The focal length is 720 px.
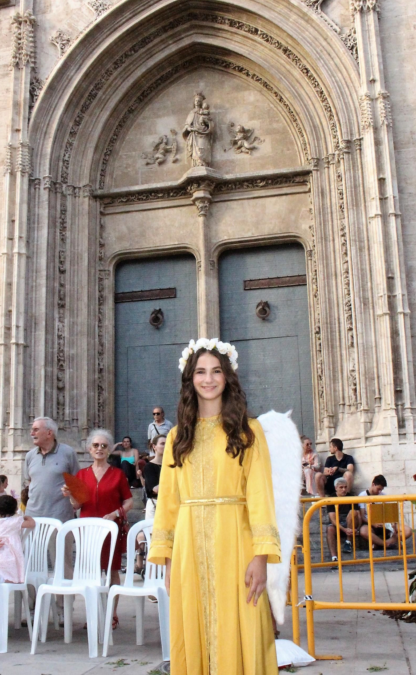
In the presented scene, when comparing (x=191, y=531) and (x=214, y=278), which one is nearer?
(x=191, y=531)

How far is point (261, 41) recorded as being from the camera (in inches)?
546

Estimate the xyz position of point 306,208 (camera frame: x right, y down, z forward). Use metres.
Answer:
(1.86, -2.45, 13.76)

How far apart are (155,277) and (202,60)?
14.8ft

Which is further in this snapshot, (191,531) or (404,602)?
(404,602)

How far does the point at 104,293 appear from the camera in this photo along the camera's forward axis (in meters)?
14.0

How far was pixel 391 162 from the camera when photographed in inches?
476

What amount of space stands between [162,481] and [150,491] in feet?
15.6

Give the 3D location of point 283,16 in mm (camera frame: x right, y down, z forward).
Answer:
(1360, -5773, 13248)

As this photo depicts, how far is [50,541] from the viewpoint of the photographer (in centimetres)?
627

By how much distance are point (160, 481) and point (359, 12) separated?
1188cm

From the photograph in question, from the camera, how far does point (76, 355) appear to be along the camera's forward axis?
1318 cm

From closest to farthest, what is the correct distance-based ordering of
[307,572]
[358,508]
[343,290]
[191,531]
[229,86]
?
[191,531] → [307,572] → [358,508] → [343,290] → [229,86]

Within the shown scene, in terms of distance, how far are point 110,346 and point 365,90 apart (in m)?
6.45

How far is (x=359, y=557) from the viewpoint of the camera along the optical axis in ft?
29.2

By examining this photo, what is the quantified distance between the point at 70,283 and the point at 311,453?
542 cm

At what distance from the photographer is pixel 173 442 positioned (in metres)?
3.00

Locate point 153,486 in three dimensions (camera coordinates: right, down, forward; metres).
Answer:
(-0.58, 1.58, 7.59)

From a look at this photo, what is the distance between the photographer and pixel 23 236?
12.9m

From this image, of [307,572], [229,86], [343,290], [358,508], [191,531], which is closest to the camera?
[191,531]

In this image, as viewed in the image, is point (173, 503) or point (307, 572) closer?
point (173, 503)

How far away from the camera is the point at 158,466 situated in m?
7.75

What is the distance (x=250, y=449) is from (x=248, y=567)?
461mm
